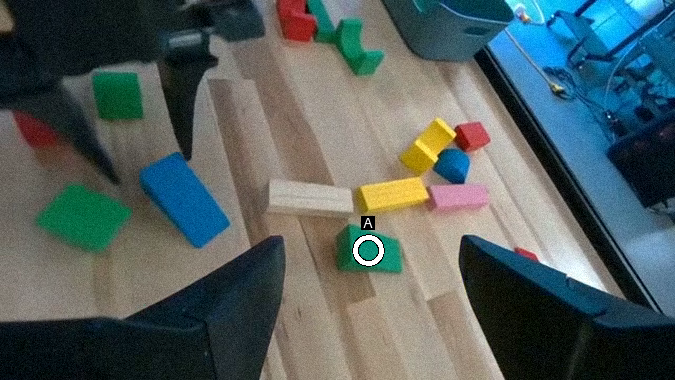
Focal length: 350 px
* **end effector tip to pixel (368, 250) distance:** 16.9 cm
